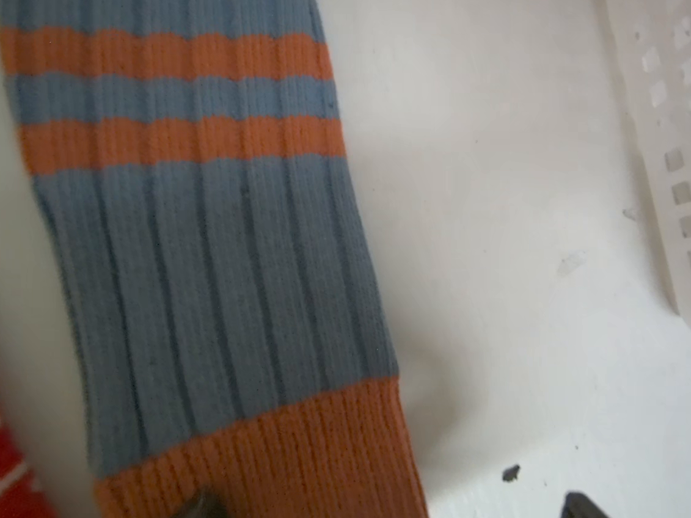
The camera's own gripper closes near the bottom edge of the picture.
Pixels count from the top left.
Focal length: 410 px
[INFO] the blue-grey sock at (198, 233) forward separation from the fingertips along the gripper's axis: 1.1 inches
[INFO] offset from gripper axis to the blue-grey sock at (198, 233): 1.8 inches to the left, 2.1 inches up
